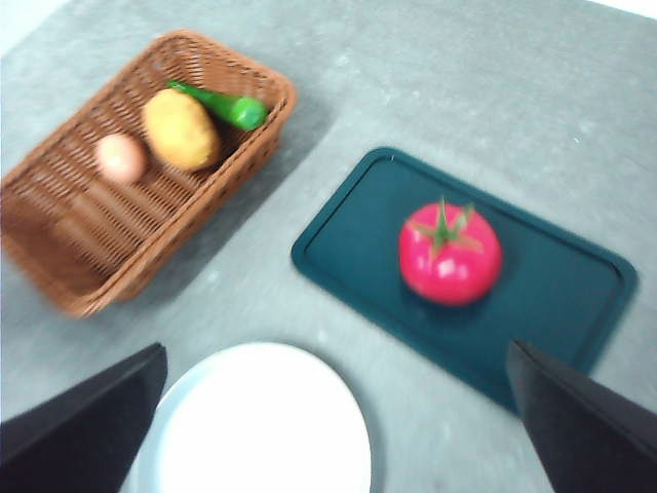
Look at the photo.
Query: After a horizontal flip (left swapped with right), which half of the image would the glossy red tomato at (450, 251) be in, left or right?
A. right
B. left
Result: B.
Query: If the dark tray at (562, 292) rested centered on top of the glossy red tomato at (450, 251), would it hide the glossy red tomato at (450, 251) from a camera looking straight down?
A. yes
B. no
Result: A.
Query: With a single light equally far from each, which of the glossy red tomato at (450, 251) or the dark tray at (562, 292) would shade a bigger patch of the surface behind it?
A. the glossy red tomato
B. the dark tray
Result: B.
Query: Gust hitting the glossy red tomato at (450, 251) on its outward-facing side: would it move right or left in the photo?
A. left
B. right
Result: A.
